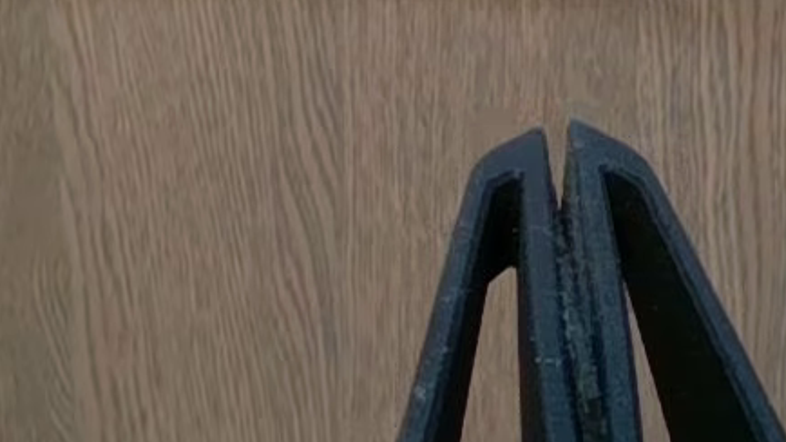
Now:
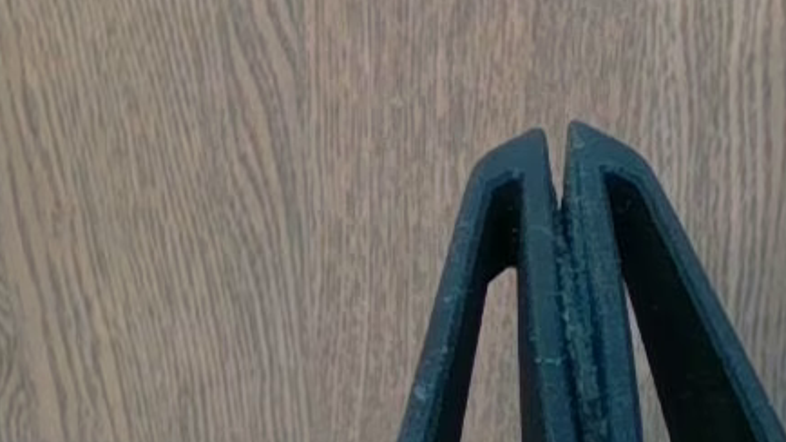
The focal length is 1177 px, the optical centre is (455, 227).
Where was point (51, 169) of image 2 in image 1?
[120, 295]
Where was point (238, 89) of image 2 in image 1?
[286, 223]
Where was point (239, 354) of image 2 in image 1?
out of view
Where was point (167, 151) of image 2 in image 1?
[222, 278]
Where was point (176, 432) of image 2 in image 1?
out of view
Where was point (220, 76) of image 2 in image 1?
[271, 212]
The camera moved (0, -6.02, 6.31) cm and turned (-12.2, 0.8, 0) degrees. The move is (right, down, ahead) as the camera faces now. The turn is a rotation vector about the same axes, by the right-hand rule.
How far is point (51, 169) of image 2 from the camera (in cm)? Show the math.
In image 1: (120, 295)
Lens distortion: small
Corrected for the turn = (120, 295) rotated by (12.2, -0.8, 0) degrees = (98, 43)
Disparity in y = 43 - 169 = -126 px
Pixels from centre = 43 - 227 = -184 px
Depth = (focal length · move down - pixels from centre · move ahead) / disparity = (1177 · (-6.02) - (-184) · 6.31) / (-126) = (-7085.54 - (-1161.04)) / (-126) = -5924.5 / (-126) = 47.0 cm
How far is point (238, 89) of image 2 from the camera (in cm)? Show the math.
In image 1: (286, 223)
Lens distortion: small
Corrected for the turn = (286, 223) rotated by (12.2, -0.8, 0) degrees = (265, -32)
Disparity in y = -32 - 89 = -121 px
Pixels from centre = -32 - 227 = -259 px
Depth = (focal length · move down - pixels from centre · move ahead) / disparity = (1177 · (-6.02) - (-259) · 6.31) / (-121) = (-7085.54 - (-1634.29)) / (-121) = -5451.25 / (-121) = 45.1 cm
